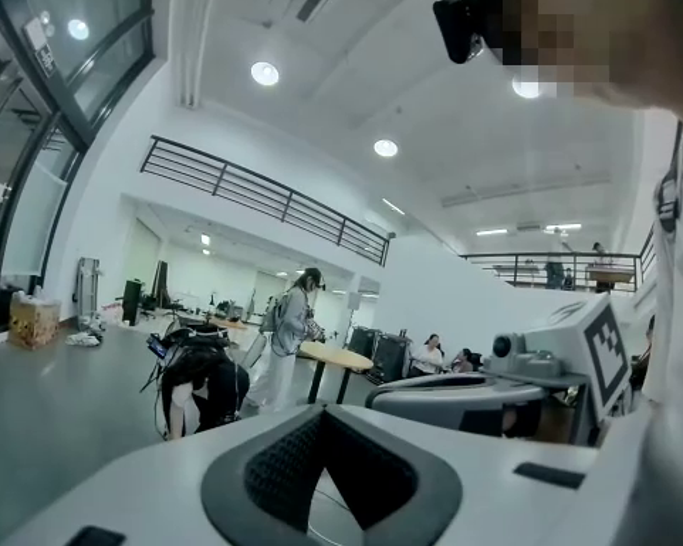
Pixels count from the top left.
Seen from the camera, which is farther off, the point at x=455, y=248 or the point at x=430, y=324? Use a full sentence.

Comparing the point at x=430, y=324 and the point at x=455, y=248, the more distant object is the point at x=455, y=248.

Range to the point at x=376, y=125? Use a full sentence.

The distance between the lens and the point at x=376, y=125 is 5.17m.

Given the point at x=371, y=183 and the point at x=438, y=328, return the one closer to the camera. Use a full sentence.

In the comparison between the point at x=371, y=183 and the point at x=438, y=328, the closer to the camera is the point at x=438, y=328.

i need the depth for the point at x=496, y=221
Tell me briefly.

From the lens, the point at x=496, y=221 is about 7.96m away.

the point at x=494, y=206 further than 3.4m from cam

Yes

